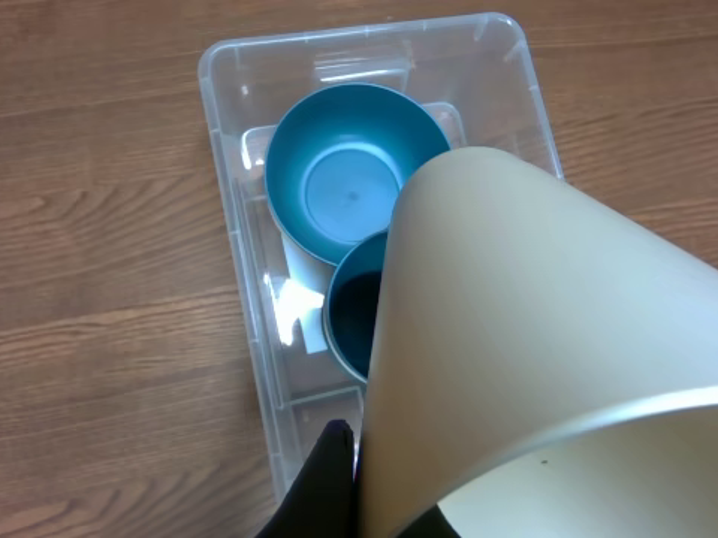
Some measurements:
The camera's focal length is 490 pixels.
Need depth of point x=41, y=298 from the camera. I'd estimate 45.9 cm.
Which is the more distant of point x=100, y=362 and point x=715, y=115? Point x=715, y=115 is farther.
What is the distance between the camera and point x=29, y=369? 44.7 cm.
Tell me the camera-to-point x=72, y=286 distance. The camera is 46.4 cm from point x=72, y=286.
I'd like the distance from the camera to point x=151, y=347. I'd estimate 46.5 cm.
